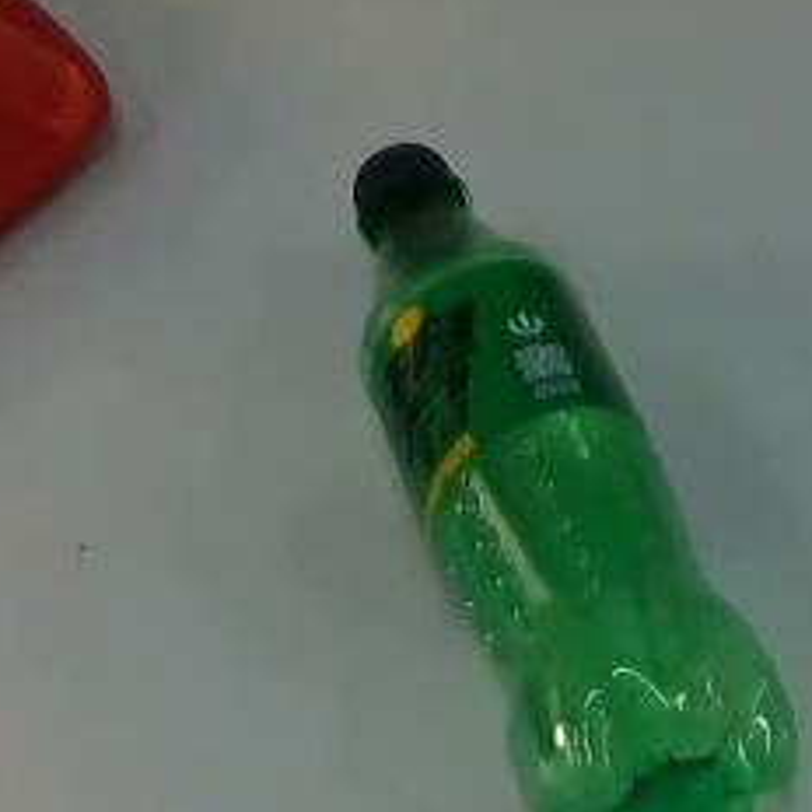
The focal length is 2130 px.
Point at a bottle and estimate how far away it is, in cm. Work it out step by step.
Location: (649, 733)
Edges: (442, 561), (655, 455)
Size in the image = √((655 - 442)² + (561 - 455)²) = 238 px
Physical size ≈ 5.5 cm
Distance = focal length · physical size / size in the image = 2130 · 5.5 / 238 = 49.2 cm
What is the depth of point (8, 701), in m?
0.52
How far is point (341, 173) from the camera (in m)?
0.65
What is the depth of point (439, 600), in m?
0.53
